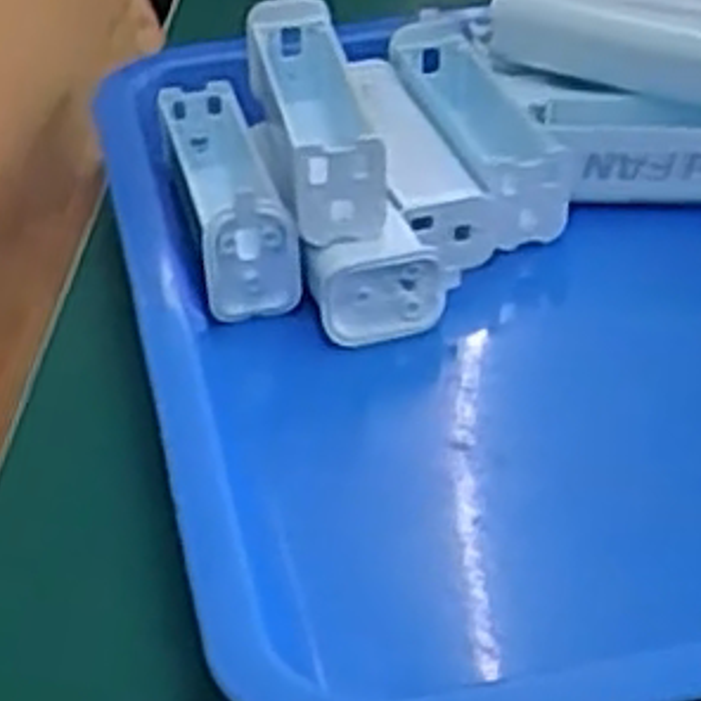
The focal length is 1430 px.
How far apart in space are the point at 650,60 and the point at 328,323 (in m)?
0.147

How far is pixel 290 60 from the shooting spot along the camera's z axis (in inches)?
19.20

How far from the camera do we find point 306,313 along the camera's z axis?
43.6 cm

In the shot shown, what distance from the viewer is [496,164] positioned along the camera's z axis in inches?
17.80

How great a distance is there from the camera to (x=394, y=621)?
340 mm

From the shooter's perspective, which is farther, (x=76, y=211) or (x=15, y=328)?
(x=76, y=211)

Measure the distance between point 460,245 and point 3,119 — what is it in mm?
159

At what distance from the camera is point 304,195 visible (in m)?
0.411

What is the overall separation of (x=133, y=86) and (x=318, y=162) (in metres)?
0.132

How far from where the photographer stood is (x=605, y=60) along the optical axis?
1.609 ft

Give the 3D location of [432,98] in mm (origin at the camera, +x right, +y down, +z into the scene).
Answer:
(29, -90, 520)

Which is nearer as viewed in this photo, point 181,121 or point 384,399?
point 384,399

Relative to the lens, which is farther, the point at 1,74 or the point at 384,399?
the point at 1,74

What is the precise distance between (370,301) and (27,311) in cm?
12.4

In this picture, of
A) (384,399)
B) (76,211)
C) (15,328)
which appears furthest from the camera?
(76,211)

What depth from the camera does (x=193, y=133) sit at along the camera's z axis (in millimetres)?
508

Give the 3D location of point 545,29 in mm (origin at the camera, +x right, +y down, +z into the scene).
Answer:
(67, -110, 502)

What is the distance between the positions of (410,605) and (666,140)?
19.6cm

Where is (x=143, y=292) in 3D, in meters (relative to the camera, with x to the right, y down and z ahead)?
(-0.060, -0.017, 0.412)

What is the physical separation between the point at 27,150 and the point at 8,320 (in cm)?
6.6

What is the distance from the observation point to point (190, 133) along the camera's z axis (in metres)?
0.508

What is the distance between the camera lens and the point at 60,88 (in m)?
0.518

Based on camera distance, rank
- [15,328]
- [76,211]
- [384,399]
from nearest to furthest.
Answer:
1. [384,399]
2. [15,328]
3. [76,211]
